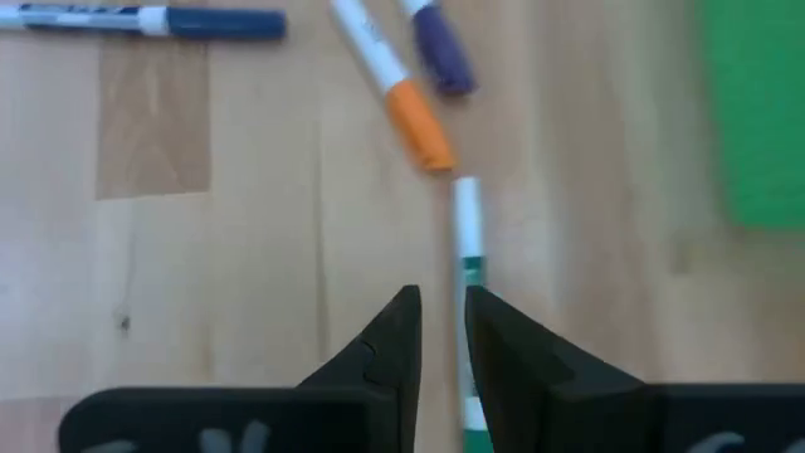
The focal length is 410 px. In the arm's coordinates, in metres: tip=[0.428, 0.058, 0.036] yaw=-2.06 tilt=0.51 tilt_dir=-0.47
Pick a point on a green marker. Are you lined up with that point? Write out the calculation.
Green marker: at (471, 274)
Where the gripper would land: (431, 295)
Error right in the image: about 0.014 m
Error up in the image: about 0.008 m
Image right, in the arm's axes = (cos(yaw), sin(yaw)) = (cos(-2.06), sin(-2.06)) = (-0.470, -0.883)
Image up, in the arm's axes = (-sin(yaw), cos(yaw)) = (0.883, -0.470)
Move = error right * image right + error up * image up = 0.014 * (-0.470, -0.883) + 0.008 * (0.883, -0.470) = (0.000, -0.016) m
New position = tip + move = (0.428, 0.058) + (0.000, -0.016) = (0.428, 0.042) m
Length of the move = sqrt(0.000^2 + (-0.016)^2) = 0.016 m
Lined up (within 0.02 m)? 0.016 < 0.02, so yes
